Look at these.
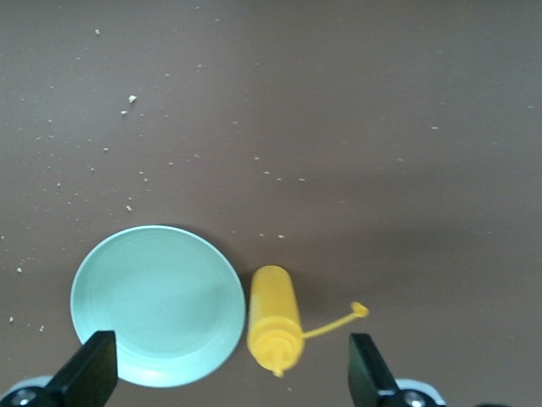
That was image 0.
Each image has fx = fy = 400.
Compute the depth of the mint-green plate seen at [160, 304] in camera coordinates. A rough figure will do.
around 47cm
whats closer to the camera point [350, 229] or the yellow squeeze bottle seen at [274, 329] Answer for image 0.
the yellow squeeze bottle seen at [274, 329]
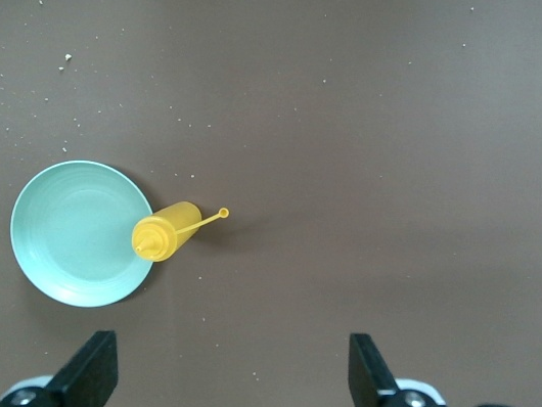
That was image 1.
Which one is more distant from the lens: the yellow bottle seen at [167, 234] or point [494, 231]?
point [494, 231]
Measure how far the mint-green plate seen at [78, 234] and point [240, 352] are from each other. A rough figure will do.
around 28cm
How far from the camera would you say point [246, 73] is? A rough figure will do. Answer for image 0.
around 43cm
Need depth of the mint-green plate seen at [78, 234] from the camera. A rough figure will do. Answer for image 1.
around 54cm
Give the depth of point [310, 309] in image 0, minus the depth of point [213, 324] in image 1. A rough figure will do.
-7cm
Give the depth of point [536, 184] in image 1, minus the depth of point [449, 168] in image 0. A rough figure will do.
7cm
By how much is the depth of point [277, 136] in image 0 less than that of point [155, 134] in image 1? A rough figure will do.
8cm
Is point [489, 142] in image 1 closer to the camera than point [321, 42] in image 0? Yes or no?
no
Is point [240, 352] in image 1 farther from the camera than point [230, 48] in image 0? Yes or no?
yes
